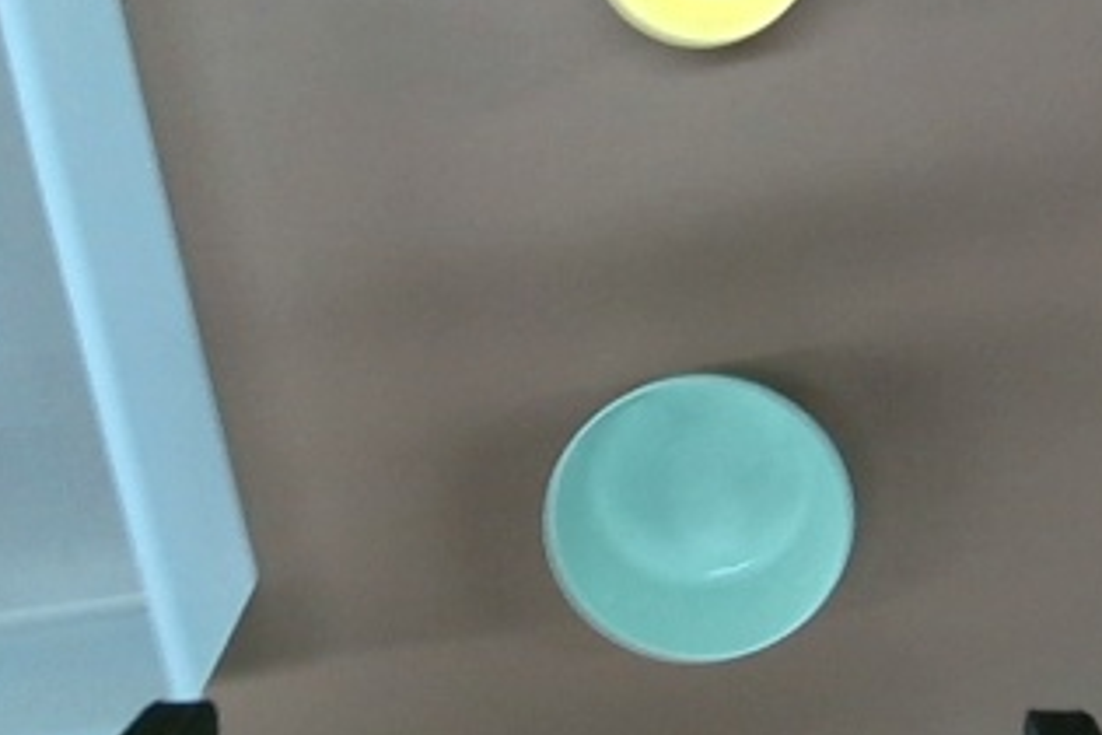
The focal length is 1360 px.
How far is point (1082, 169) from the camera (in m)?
0.551
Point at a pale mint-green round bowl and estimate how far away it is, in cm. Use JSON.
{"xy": [697, 519], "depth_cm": 58.5}
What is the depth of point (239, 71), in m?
0.541
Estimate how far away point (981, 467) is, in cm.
57.9
